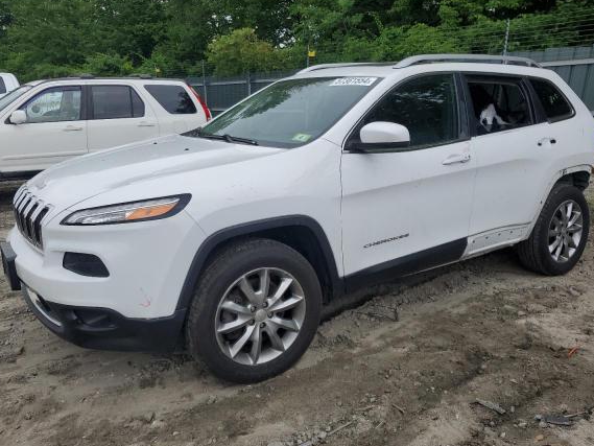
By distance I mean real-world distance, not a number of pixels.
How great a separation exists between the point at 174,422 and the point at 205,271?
2.60 feet

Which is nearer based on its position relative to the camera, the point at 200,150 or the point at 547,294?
the point at 200,150

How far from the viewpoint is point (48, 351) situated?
334 cm

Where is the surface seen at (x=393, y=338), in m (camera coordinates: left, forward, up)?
(-0.65, 3.46, -0.79)

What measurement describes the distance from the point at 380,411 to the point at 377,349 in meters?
0.65

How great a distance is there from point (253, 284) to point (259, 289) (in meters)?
0.05

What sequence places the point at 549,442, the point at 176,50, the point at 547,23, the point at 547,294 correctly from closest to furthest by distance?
the point at 549,442 → the point at 547,294 → the point at 547,23 → the point at 176,50

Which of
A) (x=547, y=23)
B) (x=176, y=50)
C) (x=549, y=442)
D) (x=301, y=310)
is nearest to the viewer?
(x=549, y=442)

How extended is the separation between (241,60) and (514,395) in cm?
1379

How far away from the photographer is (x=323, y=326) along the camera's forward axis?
363 centimetres

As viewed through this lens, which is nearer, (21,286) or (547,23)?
(21,286)

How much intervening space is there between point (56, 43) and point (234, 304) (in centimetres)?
2400

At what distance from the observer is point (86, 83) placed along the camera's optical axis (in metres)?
7.68

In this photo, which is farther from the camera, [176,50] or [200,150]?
[176,50]

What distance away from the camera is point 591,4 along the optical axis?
12774 mm

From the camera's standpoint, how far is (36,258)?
2795 mm

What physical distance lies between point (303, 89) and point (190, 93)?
5191 millimetres

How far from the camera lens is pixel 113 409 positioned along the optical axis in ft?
9.05

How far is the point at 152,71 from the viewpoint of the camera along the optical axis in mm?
21046

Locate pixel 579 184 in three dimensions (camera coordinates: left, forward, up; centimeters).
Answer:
(-258, 463, 35)

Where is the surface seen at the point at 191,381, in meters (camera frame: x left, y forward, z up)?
(0.61, 2.99, -0.93)

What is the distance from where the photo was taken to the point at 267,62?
14.9m

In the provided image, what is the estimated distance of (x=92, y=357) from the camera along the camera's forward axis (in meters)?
3.26
